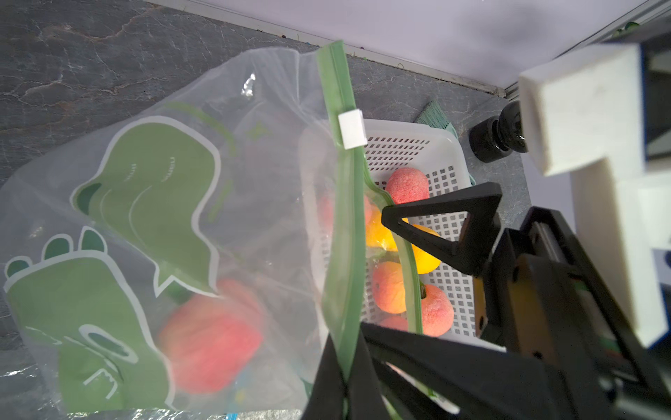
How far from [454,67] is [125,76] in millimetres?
637

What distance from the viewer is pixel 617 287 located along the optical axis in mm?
84

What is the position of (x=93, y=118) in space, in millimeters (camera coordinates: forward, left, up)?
(272, 283, 95)

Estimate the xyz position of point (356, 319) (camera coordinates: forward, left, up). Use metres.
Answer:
(0.077, -0.006, -0.034)

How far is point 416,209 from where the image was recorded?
16.4cm

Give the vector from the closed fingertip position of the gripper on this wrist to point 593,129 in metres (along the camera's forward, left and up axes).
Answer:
(-0.028, -0.073, 0.071)

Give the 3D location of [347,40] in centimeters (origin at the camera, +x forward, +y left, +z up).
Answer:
(46.6, -1.7, 30.8)

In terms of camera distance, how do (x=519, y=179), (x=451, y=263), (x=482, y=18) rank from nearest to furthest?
(x=451, y=263), (x=482, y=18), (x=519, y=179)

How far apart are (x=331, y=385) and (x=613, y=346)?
0.301 ft

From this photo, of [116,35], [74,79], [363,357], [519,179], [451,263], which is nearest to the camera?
[363,357]

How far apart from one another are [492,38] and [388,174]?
38.4 cm

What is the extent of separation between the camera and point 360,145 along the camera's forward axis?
0.103 m

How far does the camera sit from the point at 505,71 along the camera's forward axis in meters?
0.601

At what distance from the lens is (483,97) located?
2.000 ft

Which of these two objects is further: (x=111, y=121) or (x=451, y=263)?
(x=111, y=121)

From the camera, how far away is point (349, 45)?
0.449m

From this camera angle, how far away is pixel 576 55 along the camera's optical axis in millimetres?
66

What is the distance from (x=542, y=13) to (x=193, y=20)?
62.4cm

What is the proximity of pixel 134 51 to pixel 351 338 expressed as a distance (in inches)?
16.39

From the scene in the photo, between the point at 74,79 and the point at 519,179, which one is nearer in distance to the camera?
the point at 74,79

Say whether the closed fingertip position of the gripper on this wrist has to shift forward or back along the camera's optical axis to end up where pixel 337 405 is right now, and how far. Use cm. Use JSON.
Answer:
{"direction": "back", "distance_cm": 3.9}

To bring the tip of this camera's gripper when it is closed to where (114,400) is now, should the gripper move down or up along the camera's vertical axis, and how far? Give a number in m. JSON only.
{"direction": "down", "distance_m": 0.142}

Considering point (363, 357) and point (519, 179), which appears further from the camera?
point (519, 179)

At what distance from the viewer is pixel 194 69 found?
327mm

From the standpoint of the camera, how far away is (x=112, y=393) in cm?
25.0

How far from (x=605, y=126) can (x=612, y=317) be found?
0.201ft

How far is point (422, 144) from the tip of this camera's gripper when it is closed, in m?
0.330
